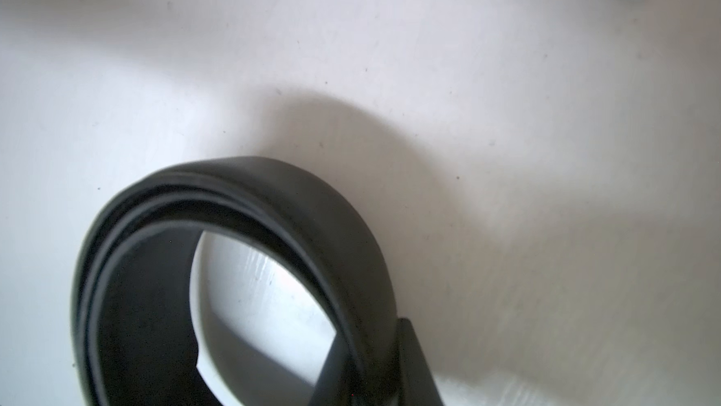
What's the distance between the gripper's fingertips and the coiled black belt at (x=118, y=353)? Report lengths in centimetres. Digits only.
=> 10.5
